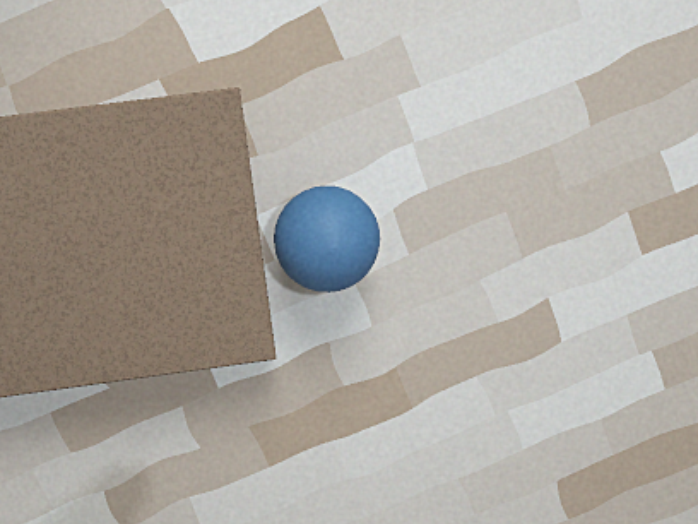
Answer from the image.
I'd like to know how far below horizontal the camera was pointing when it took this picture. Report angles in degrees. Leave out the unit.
76
